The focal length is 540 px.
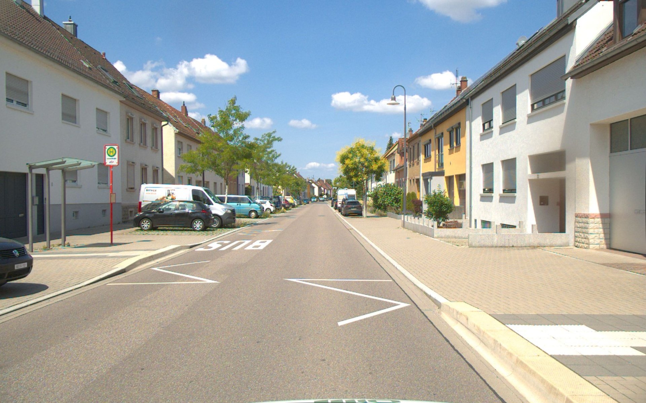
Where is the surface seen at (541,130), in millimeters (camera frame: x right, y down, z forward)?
(7568, -2294, 19326)

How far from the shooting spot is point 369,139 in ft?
144

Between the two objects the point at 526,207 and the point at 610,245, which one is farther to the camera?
the point at 526,207

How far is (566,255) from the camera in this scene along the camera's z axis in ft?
44.8

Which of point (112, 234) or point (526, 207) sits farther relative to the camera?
point (112, 234)

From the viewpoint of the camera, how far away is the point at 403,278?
10.8m

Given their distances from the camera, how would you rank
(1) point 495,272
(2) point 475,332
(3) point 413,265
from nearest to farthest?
1. (2) point 475,332
2. (1) point 495,272
3. (3) point 413,265

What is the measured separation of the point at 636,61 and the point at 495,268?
243 inches

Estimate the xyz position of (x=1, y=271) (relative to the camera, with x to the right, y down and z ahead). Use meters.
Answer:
(-5.00, 1.07, 8.33)

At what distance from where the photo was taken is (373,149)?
4396 cm

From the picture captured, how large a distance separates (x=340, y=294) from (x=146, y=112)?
31.1m

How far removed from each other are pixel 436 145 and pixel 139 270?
29.2 meters

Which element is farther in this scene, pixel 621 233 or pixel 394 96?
pixel 394 96

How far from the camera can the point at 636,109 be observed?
43.2ft

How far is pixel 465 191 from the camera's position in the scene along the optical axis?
30283mm

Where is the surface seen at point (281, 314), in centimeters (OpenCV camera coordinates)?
(-62, 149, 727)

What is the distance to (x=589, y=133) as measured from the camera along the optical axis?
15.6 metres

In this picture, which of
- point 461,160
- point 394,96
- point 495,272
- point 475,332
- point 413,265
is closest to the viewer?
point 475,332

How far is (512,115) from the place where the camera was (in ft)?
73.8

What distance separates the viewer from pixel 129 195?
34215mm

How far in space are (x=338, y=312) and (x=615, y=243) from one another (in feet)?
36.7

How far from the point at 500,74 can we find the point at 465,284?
53.2ft

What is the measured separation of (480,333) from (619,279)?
490 centimetres
